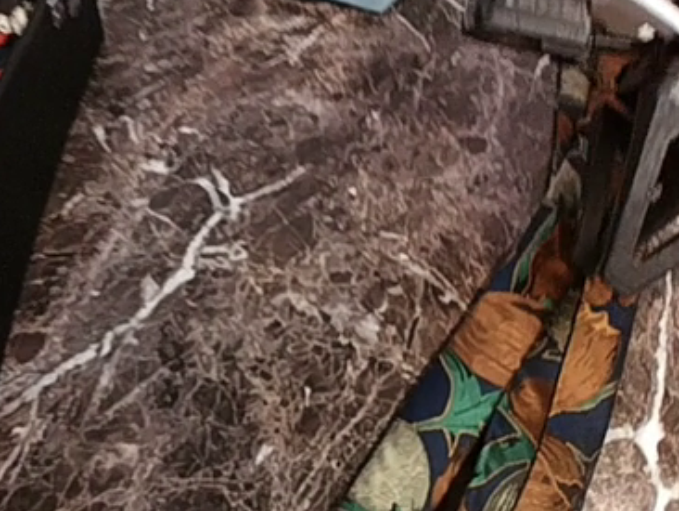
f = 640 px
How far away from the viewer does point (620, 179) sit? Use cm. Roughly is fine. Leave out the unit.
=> 27
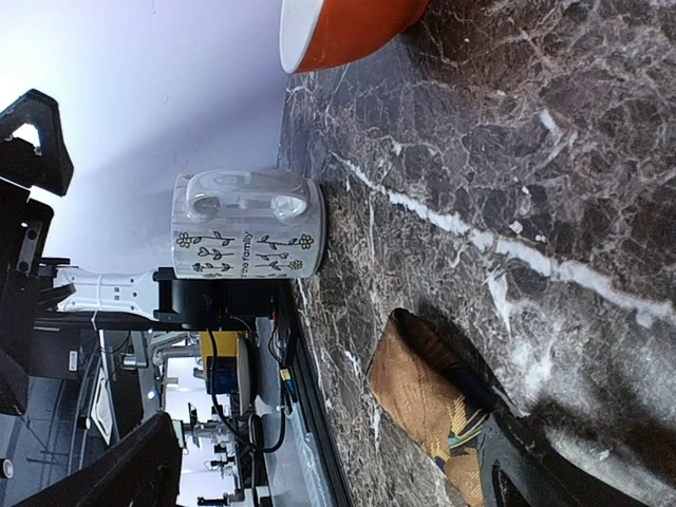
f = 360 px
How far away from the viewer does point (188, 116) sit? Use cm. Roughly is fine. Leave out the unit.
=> 51
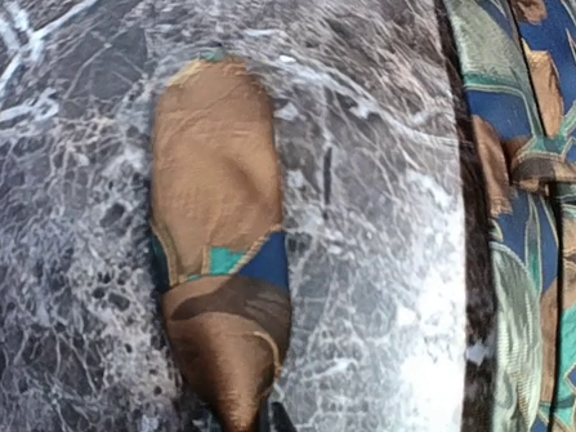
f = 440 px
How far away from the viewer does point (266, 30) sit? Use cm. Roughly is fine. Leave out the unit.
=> 13
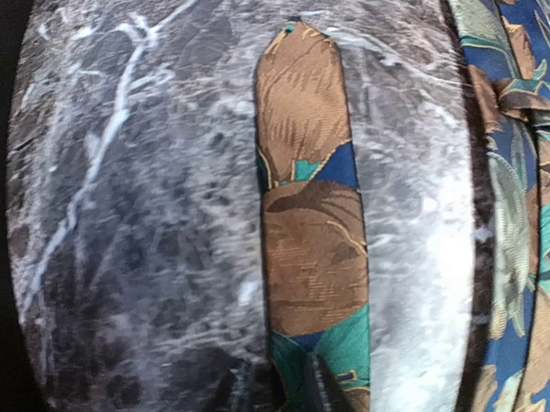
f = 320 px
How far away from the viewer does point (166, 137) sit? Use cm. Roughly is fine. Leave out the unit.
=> 12
